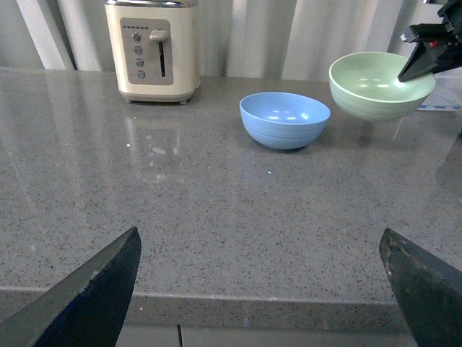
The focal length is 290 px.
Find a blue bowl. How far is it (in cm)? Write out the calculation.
Location: (286, 128)
Edge pixels: (242, 121), (327, 121)
Size in pixels = 327 - 242 = 85 px
Real size: about 11.5 cm
Distance = focal length * real size / size in pixels = 290 * 11.5 / 85 = 39.2 cm
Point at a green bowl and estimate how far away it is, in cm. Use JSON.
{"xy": [366, 88], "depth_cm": 47.6}
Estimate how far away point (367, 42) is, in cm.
71.3
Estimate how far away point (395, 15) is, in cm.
68.4
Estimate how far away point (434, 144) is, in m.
0.48
